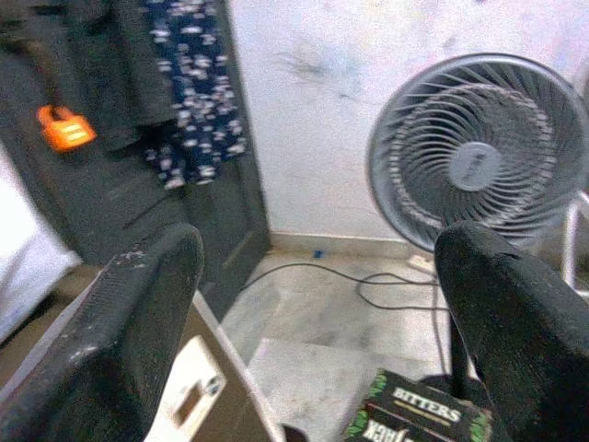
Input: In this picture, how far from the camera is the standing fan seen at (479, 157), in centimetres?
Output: Depth: 45.2 centimetres.
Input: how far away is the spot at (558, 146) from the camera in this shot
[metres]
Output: 0.436 metres or so.
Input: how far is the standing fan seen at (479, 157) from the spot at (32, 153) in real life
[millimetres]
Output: ~677 millimetres
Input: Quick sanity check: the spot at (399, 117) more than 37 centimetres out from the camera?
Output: yes
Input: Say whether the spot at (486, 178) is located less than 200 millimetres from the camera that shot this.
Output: no
